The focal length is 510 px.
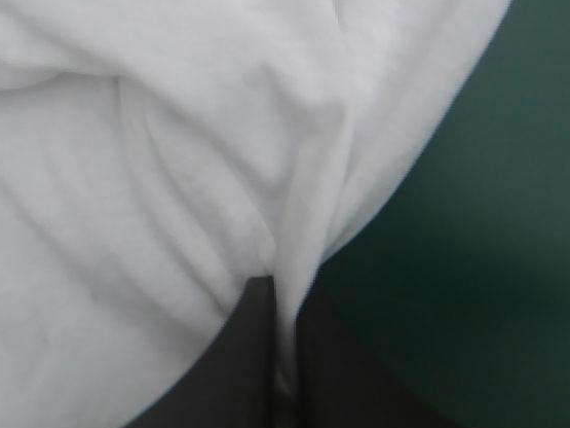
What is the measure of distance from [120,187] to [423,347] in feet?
0.289

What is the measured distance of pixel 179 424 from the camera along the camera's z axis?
0.218 ft

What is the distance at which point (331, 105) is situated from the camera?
106 mm

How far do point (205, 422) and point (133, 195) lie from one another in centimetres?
7.4

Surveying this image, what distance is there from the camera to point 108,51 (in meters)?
0.106

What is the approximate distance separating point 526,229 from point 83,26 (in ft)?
0.366

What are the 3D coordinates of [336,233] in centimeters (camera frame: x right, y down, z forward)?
(1.1, 0.4, 11.4)

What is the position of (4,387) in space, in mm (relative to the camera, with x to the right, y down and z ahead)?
(-77, 48, 143)

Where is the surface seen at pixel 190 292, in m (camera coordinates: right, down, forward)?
(-0.024, 0.020, 0.129)

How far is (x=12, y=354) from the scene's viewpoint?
0.141 m

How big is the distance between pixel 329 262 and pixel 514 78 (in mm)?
63

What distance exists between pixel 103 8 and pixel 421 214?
0.288ft

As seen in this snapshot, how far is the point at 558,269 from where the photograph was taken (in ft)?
0.413

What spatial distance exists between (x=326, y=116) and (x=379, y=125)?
0.48 inches

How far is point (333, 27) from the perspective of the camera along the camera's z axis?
105 millimetres

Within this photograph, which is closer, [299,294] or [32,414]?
[299,294]

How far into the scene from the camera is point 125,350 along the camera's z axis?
138mm

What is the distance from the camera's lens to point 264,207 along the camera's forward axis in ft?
0.387

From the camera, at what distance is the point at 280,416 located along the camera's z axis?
0.117 meters

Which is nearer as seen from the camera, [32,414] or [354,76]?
[354,76]
